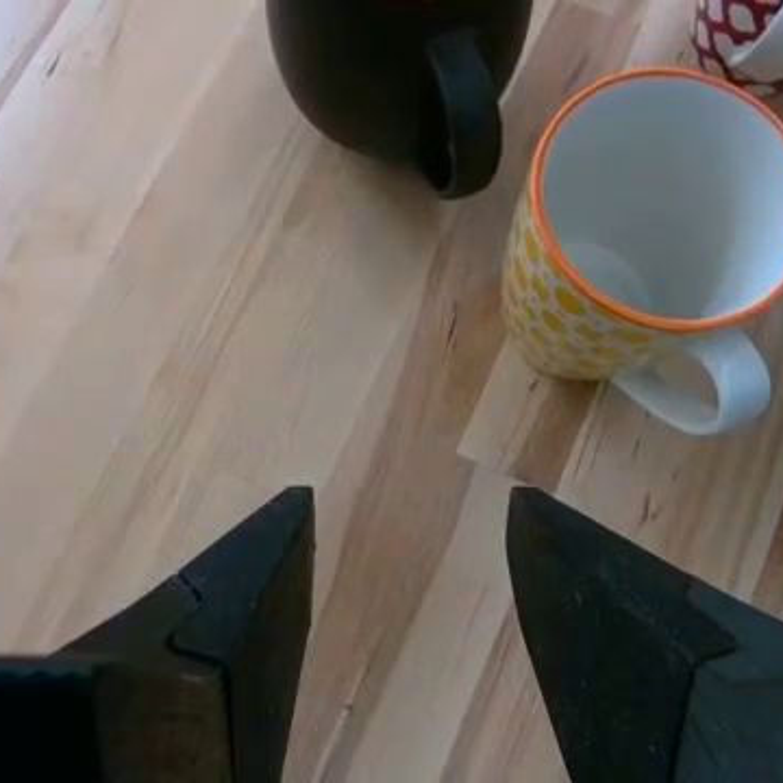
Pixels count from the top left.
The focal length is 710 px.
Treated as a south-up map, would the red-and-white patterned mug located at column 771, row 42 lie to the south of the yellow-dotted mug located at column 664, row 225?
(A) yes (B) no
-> (A) yes
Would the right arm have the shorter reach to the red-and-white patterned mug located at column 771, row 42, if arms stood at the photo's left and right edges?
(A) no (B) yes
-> (B) yes
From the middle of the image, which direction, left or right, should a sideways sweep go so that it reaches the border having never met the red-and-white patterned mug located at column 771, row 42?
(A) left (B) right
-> (A) left
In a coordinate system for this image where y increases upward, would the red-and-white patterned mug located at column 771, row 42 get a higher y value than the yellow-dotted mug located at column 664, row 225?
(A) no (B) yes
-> (B) yes
